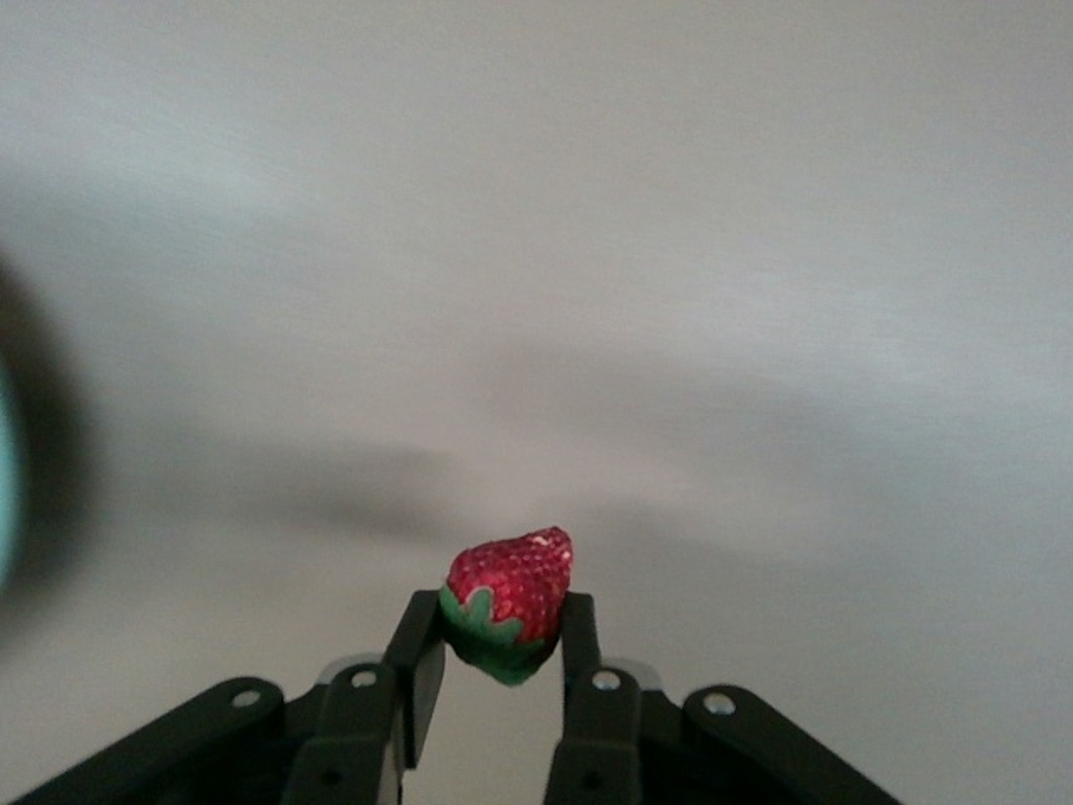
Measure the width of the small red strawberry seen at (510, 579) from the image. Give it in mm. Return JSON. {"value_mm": 28}
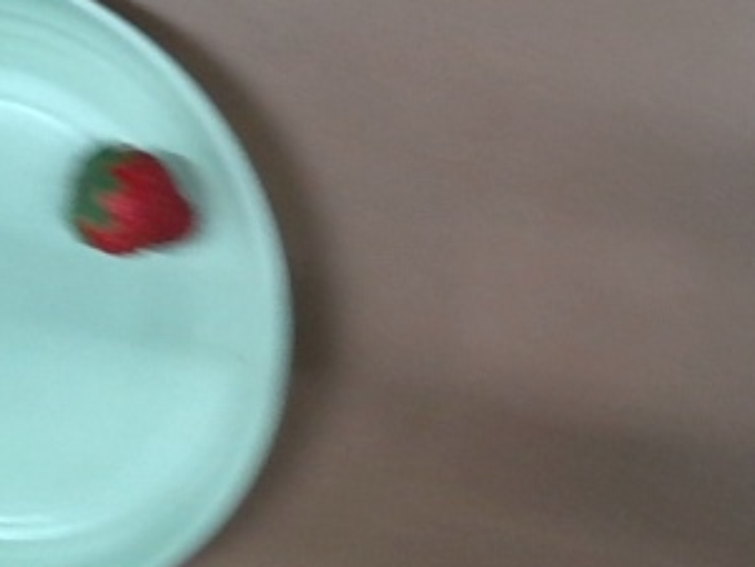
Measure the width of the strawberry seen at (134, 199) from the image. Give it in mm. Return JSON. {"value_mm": 30}
